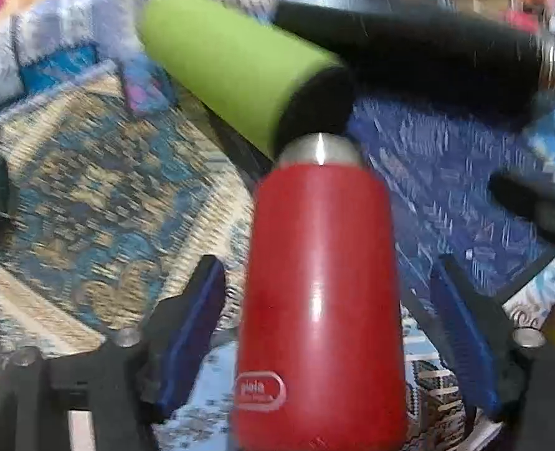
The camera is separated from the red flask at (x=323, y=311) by 11 cm.
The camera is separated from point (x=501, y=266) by 18 cm.
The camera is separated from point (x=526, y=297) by 16 cm.
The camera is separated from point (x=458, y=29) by 20 cm.
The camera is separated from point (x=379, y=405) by 9 cm.
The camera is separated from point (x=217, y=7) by 22 cm.
